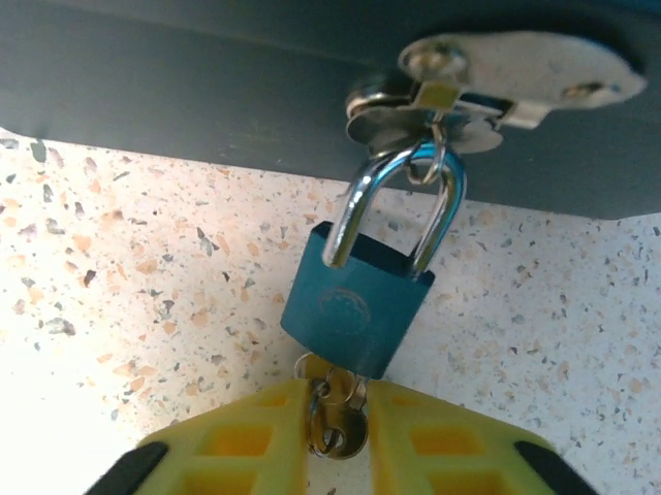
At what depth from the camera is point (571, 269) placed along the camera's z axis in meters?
0.111

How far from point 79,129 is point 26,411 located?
6.1cm

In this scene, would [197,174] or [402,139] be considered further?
[197,174]

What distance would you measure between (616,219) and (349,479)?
0.099m

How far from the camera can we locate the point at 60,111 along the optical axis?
7.5cm

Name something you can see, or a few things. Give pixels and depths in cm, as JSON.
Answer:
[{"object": "key", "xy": [331, 411], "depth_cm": 9.4}]

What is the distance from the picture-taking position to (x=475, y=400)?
0.104 m

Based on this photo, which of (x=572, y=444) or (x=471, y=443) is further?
(x=572, y=444)

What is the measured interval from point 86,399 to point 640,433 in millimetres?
145

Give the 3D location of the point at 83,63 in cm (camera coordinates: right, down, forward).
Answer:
(-3.7, -2.8, 5.9)

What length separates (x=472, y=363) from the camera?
104 mm

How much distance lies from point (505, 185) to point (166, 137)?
0.075 metres

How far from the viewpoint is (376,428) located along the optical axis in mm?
72

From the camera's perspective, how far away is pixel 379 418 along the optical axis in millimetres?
73

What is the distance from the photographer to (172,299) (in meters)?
0.091

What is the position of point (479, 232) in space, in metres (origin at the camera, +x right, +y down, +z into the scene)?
(0.039, -0.005, 0.106)

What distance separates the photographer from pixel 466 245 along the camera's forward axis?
10.6cm

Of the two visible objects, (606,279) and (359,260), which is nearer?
(359,260)
